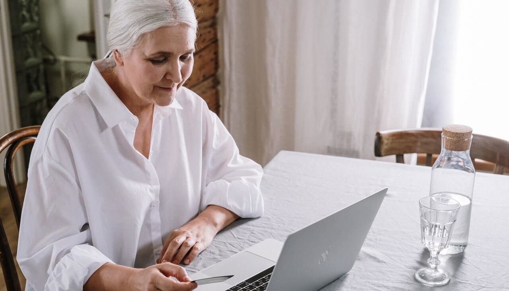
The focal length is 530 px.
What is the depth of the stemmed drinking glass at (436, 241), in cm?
108.9
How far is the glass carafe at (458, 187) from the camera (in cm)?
119.8
